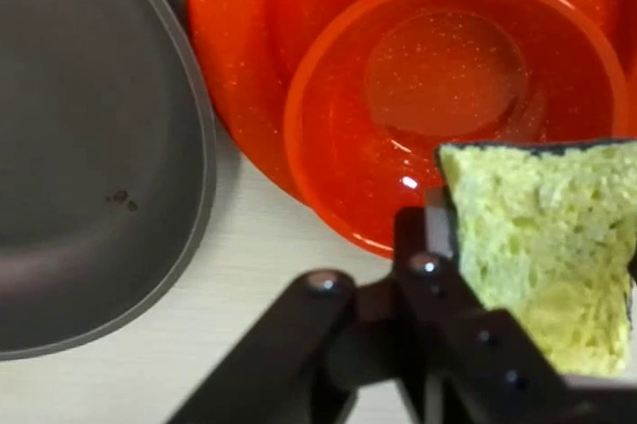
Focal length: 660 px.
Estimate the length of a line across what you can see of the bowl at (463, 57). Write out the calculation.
Real size ≈ 15.6 cm
Edges: (291, 169), (587, 18)
Apparent size = √((587 - 291)² + (169 - 18)²) = 332 px
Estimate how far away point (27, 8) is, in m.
0.33
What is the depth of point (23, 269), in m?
0.41
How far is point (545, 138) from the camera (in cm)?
35.6
